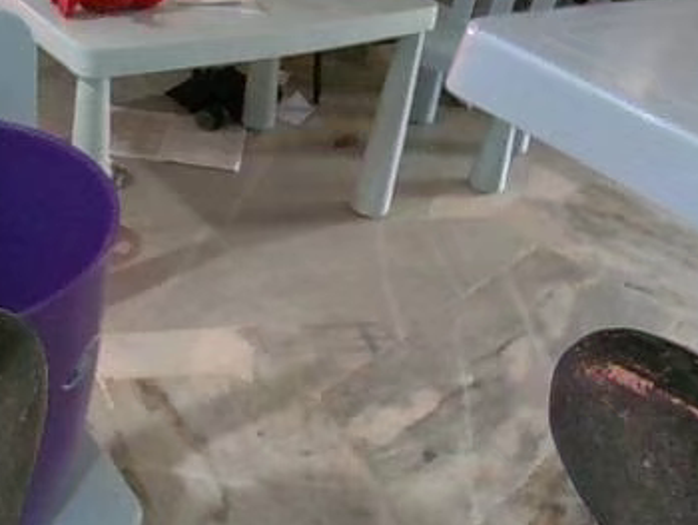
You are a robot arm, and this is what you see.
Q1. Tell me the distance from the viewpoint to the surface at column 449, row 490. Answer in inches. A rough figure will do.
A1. roughly 46 in

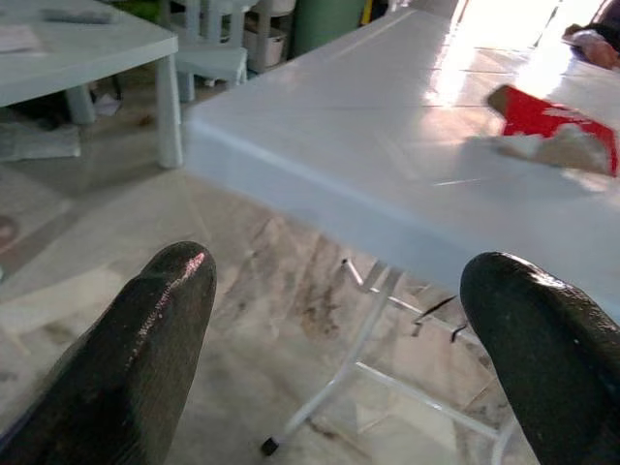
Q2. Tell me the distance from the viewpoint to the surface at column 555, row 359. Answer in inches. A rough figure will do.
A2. roughly 3 in

